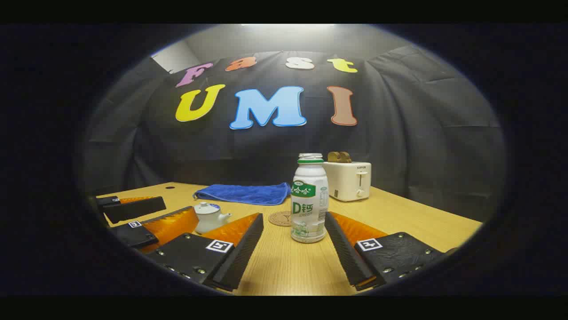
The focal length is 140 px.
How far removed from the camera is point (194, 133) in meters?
0.577

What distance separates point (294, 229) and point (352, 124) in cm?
59.4

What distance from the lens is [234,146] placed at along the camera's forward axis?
582 mm

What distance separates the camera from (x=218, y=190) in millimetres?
452

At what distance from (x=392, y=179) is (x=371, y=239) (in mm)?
733

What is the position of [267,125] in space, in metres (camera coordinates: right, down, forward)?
(-0.073, -0.229, 0.564)

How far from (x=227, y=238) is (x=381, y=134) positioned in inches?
30.81

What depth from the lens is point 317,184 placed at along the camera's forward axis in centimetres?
20.0

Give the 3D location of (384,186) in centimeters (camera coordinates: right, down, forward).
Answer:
(55.3, 9.5, 57.0)

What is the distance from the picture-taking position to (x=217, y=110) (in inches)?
21.69

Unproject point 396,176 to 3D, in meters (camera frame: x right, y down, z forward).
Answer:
(0.640, 0.038, 0.551)

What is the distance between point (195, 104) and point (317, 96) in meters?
0.696

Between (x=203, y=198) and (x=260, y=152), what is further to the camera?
(x=260, y=152)

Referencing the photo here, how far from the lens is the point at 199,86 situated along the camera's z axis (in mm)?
548

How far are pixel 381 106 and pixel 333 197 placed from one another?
0.670 m

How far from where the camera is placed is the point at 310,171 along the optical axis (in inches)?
7.95

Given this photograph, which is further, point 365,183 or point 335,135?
point 335,135

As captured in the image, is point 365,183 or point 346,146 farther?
point 346,146

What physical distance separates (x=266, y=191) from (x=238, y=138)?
1.022 ft

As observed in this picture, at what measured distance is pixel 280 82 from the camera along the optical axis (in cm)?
53.1

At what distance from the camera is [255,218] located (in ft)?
0.434
